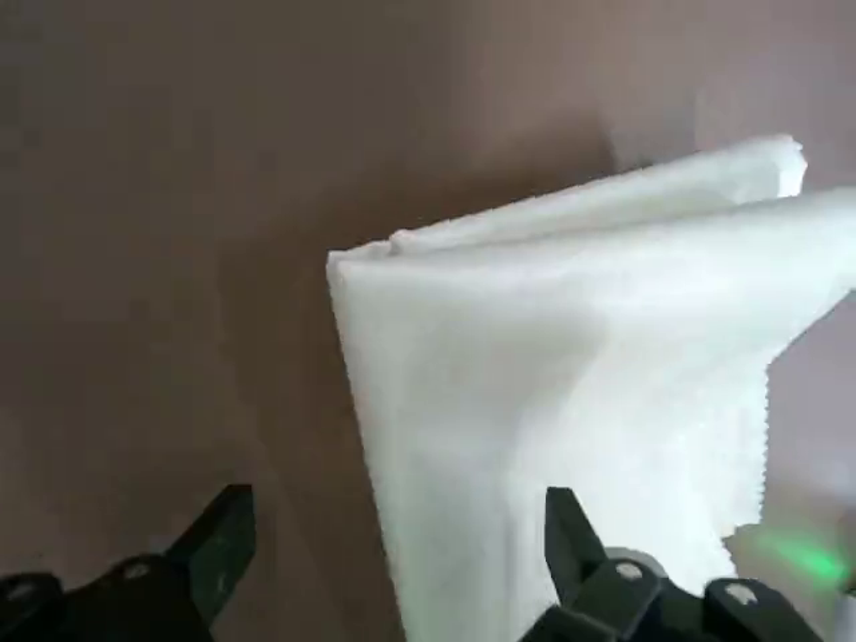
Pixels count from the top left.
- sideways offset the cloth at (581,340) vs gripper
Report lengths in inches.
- Right by 2.2 inches
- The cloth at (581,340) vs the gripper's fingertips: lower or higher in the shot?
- Higher
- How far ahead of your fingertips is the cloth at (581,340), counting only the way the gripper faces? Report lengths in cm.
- Approximately 1.1 centimeters
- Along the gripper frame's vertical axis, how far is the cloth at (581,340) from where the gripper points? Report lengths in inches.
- Up by 1.8 inches
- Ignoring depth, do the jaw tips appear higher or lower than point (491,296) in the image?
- Lower
